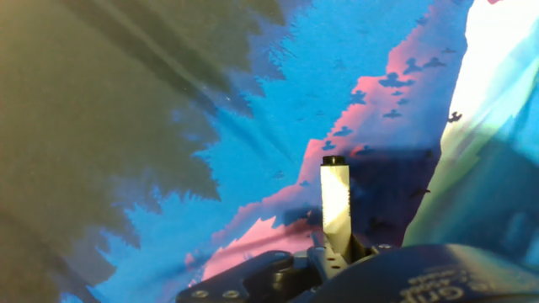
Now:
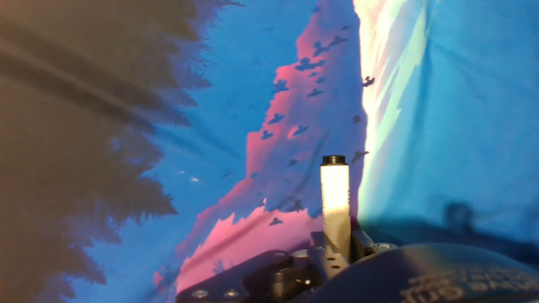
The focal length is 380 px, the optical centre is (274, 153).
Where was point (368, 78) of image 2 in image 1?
[455, 114]
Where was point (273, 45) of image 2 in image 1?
[363, 50]
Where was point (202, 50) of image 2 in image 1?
[285, 37]
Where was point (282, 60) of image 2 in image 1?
[368, 69]
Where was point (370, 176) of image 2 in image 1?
[423, 216]
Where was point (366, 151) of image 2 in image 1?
[428, 190]
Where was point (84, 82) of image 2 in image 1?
[158, 43]
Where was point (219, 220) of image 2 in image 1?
[259, 219]
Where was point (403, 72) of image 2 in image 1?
[496, 117]
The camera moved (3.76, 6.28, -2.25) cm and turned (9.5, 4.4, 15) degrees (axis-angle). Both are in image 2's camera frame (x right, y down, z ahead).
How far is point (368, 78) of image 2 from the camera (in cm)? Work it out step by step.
Match in image 1: (455, 114)
Lens distortion: small
Without the rotation = (455, 114) rotated by (-9.5, -4.4, -15) degrees = (411, 137)
Disparity in y = 137 - 78 = 59 px
Pixels from centre = 137 - 153 = -16 px
Depth = (focal length * move down - pixels from centre * move ahead) / disparity = (380 * 6.28 - (-16) * (-2.25)) / 59 = (2386.4 - 36) / 59 = 2350.4 / 59 = 39.8 cm
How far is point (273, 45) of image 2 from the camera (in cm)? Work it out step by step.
Match in image 1: (363, 50)
Lens distortion: small
Without the rotation = (363, 50) rotated by (-9.5, -4.4, -15) degrees = (310, 101)
Disparity in y = 101 - 45 = 56 px
Pixels from centre = 101 - 153 = -52 px
Depth = (focal length * move down - pixels from centre * move ahead) / disparity = (380 * 6.28 - (-52) * (-2.25)) / 56 = (2386.4 - 117) / 56 = 2269.4 / 56 = 40.5 cm
